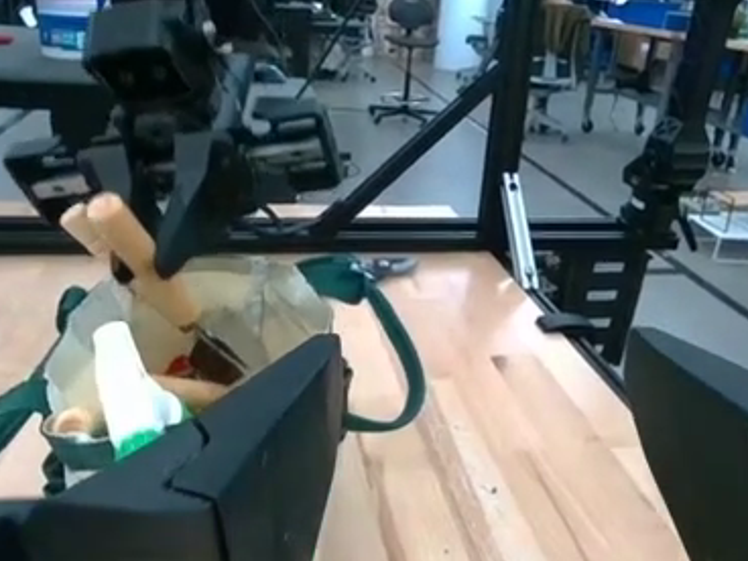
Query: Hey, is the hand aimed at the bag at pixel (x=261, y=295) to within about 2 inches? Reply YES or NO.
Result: NO
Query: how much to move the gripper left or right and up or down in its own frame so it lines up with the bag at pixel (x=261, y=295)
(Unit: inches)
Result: The in-plane displacement from the gripper axis to the bag at pixel (x=261, y=295) amounts to 4.1 inches left and 4.4 inches down.
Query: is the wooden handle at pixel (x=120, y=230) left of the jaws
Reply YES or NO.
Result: YES
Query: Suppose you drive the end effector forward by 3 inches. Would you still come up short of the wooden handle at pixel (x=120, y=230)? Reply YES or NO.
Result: YES
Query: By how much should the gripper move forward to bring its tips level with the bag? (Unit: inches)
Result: That'd be 10.3 inches.
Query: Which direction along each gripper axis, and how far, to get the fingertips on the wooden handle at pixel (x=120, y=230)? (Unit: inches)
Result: Move the gripper 5.9 inches left, 1.8 inches down and 7.6 inches forward.
